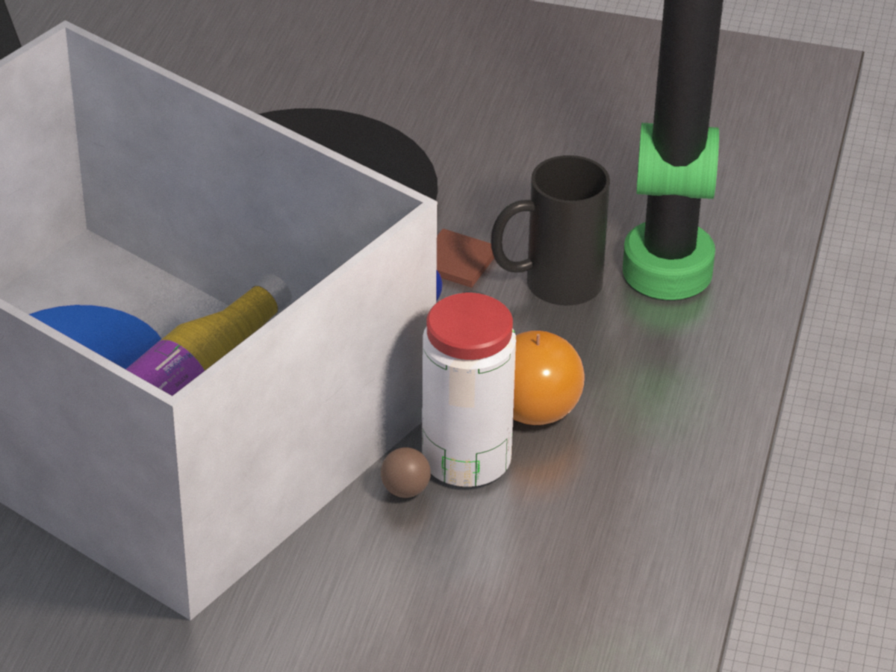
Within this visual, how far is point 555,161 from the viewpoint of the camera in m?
2.142

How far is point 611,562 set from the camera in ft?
6.342

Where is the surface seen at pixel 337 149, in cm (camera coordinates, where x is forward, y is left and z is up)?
(232.7, 10.4, 17.5)

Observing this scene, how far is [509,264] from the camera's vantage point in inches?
84.82

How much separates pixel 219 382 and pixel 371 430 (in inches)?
9.48

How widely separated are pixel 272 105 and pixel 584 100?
30.1cm

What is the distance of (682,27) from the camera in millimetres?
1954

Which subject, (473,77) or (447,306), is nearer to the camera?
(447,306)

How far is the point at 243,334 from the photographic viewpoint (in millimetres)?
1988

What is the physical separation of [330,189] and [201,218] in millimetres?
177

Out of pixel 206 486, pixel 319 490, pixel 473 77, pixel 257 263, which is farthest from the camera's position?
pixel 473 77

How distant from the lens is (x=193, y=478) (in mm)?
1799

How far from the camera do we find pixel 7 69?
80.97 inches

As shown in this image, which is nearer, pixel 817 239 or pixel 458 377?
pixel 458 377

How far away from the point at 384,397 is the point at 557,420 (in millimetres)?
161

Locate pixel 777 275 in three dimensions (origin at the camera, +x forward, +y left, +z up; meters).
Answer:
(2.203, -0.293, 0.054)

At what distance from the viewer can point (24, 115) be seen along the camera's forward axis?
6.885 ft
